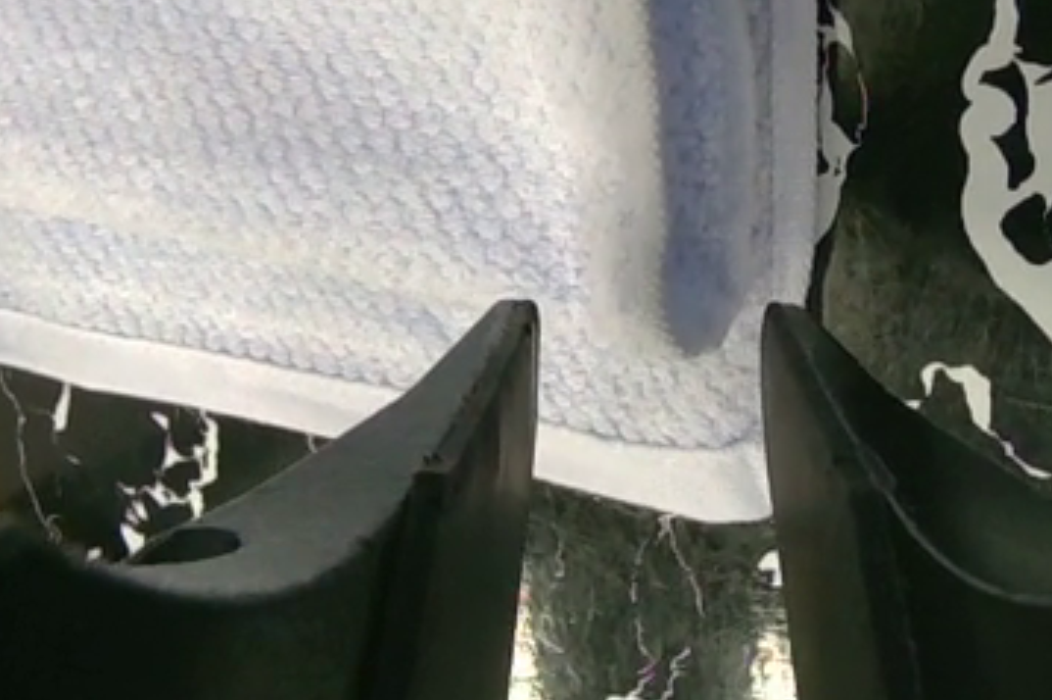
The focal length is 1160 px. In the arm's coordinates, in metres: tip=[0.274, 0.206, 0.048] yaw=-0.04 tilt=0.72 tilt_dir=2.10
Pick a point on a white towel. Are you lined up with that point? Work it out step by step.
White towel: at (221, 7)
Going straight down, the gripper lands at: (677, 308)
Error right in the image ~ -0.081 m
Error up in the image ~ 0.038 m
Image right, in the arm's axes = (cos(yaw), sin(yaw)) = (cos(-0.04), sin(-0.04)) = (0.999, -0.040)
Image up, in the arm's axes = (-sin(yaw), cos(yaw)) = (0.040, 0.999)
Move = error right * image right + error up * image up = -0.081 * (0.999, -0.040) + 0.038 * (0.040, 0.999) = (-0.079, 0.041) m
Goal = tip + move = (0.274, 0.206) + (-0.079, 0.041) = (0.195, 0.247) m
Length of the move = sqrt((-0.079)**2 + 0.041**2) = 0.089 m
Lined up (within 0.02 m)? 0.089 >= 0.02, so no
